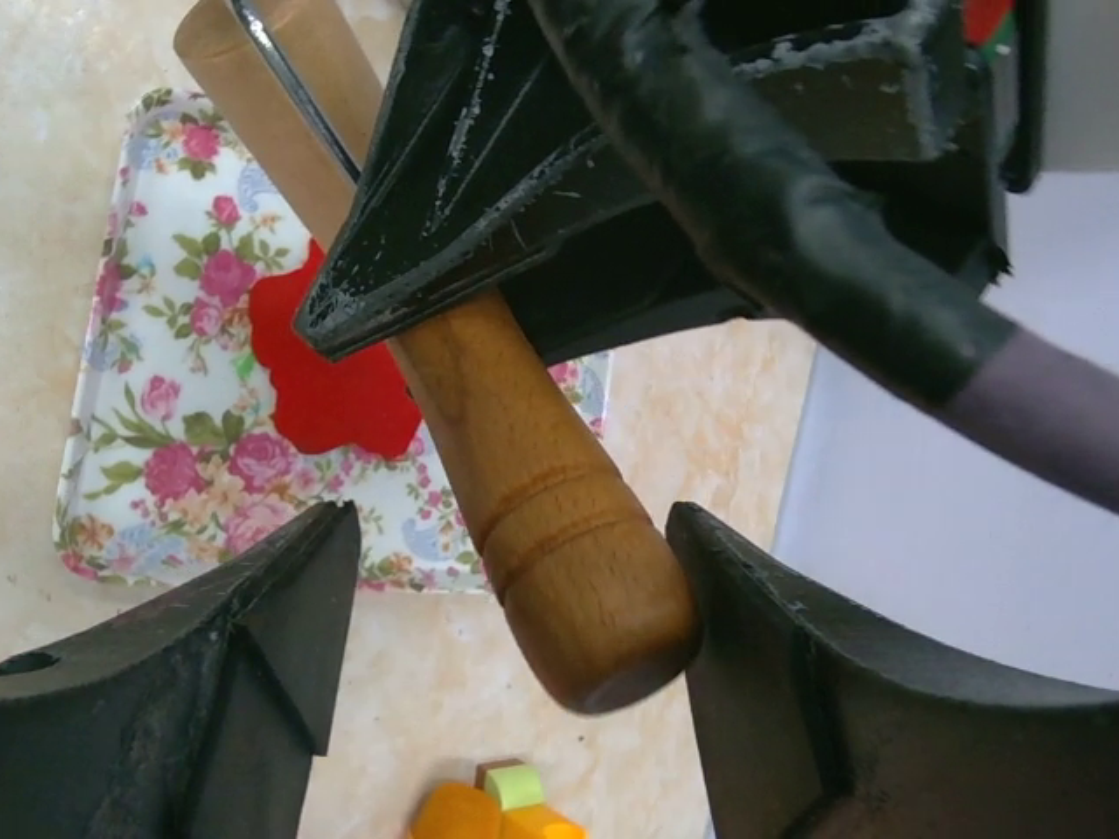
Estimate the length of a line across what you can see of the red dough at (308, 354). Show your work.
Physical span ≈ 10.3 cm
Endpoints: (260, 280), (374, 454)
Span in the image = √((374 − 260)² + (454 − 280)²) = 208 px
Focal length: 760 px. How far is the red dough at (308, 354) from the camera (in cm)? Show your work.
Distance = focal length × physical span ÷ span in the image = 760 × 10.3 ÷ 208 = 37.6 cm
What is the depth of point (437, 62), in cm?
14.8
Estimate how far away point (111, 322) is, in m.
0.32
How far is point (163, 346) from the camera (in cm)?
33.3
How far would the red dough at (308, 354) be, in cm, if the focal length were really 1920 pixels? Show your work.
Distance = focal length × physical span ÷ span in the image = 1920 × 10.3 ÷ 208 = 95.1 cm
